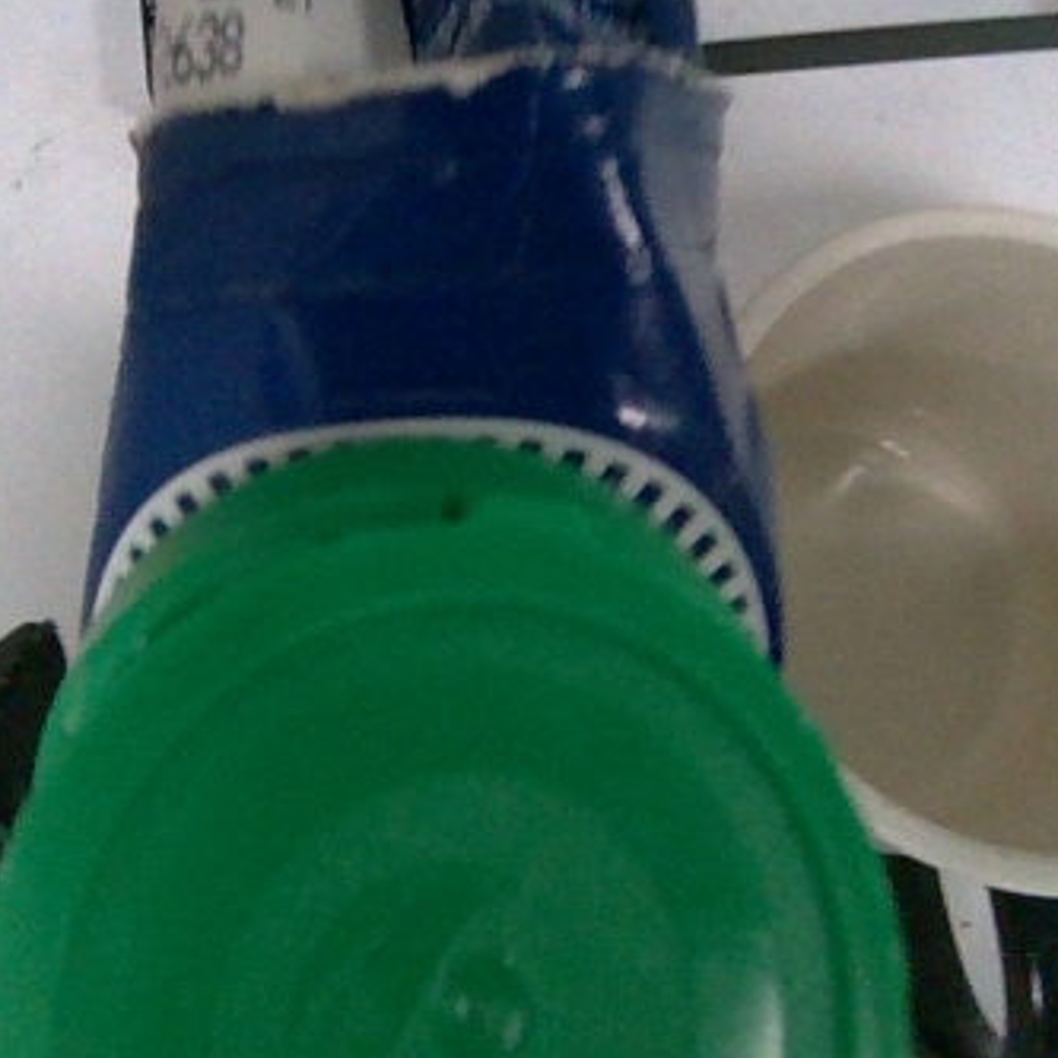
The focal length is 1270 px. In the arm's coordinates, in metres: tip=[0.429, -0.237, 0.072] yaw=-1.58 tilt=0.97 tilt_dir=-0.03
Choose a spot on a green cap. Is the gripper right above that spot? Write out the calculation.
Green cap: pixel (436, 811)
Spot straight below the gripper: (552, 637)
Offset right in the picture ≈ -0.011 m
Offset up in the picture ≈ -0.018 m
Picture right, in the arm's axes = (cos(yaw), sin(yaw)) = (cos(-1.58), sin(-1.58)) = (-0.009, -1.000)
Picture up, in the arm's axes = (-sin(yaw), cos(yaw)) = (1.000, -0.009)
Move = offset right × picture right + offset up × picture up = -0.011 × (-0.009, -1.000) + (-0.018) × (1.000, -0.009) = (-0.018, 0.011) m
Target = tip + move = (0.429, -0.237) + (-0.018, 0.011) = (0.411, -0.226) m
Length of the move = √((-0.018)² + 0.011²) = 0.021 m
Lined up (within 0.02 m)? 0.021 ≥ 0.02, so no
